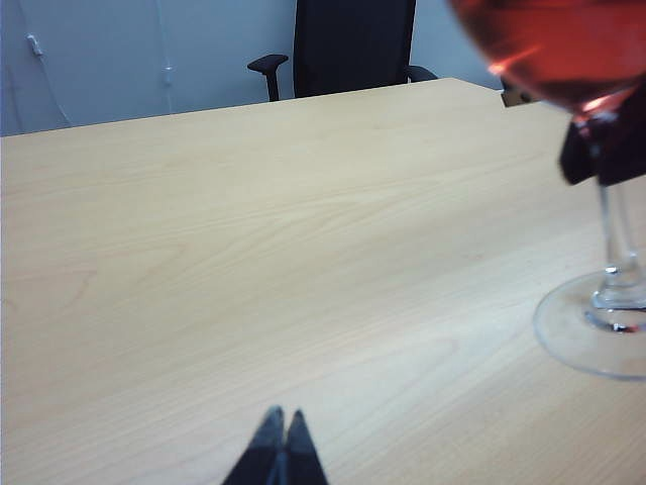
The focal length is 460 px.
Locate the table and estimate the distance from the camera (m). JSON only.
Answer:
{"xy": [253, 254], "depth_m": 0.402}

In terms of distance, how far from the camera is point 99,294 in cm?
35.0

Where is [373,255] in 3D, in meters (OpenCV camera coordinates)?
(0.038, 0.010, 0.406)

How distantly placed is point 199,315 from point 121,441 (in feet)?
0.334

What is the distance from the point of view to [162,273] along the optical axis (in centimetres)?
37.3

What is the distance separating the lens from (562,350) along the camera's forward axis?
1.034 feet

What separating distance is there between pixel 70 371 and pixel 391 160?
1.413 feet

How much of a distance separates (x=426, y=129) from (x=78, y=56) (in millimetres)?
1448

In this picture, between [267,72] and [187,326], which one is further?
[267,72]

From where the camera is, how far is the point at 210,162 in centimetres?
57.0

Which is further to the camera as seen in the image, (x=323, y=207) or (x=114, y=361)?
(x=323, y=207)

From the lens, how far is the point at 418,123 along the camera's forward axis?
722mm

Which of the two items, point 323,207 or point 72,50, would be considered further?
point 72,50

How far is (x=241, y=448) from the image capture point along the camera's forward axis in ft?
0.808

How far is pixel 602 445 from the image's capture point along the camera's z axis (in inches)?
10.00

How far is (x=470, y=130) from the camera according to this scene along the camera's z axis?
70.0 centimetres

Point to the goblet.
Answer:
(618, 244)

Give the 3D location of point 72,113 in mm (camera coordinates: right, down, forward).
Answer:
(-943, -473, 1675)

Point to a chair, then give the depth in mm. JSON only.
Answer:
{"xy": [353, 45], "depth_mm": 1961}

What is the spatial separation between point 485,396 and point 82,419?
23.4 cm
